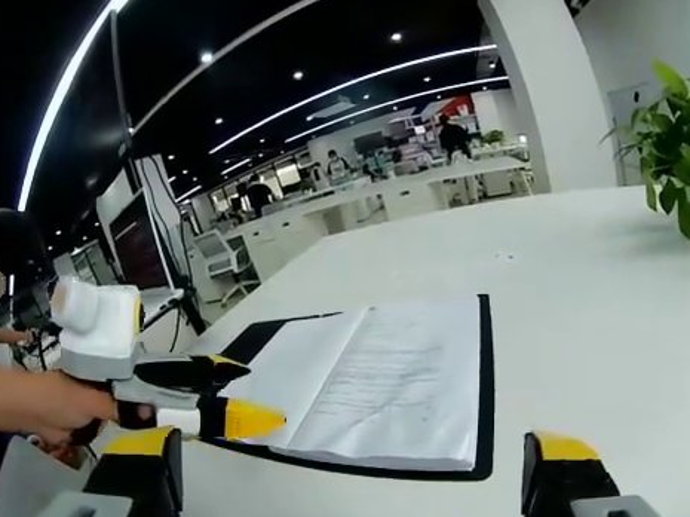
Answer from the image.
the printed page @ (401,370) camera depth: 34 cm
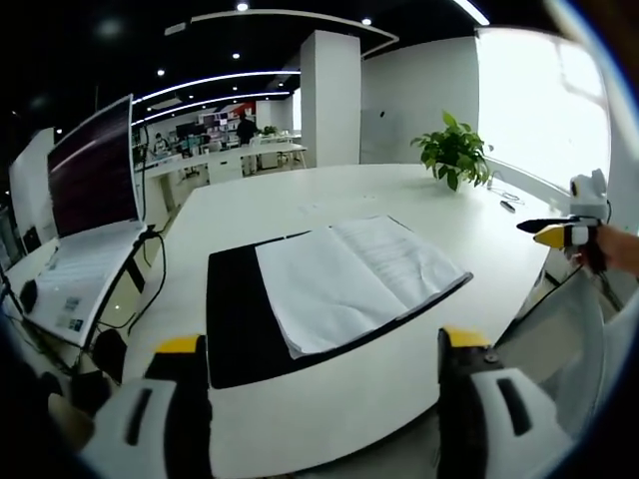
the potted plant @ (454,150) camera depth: 75 cm
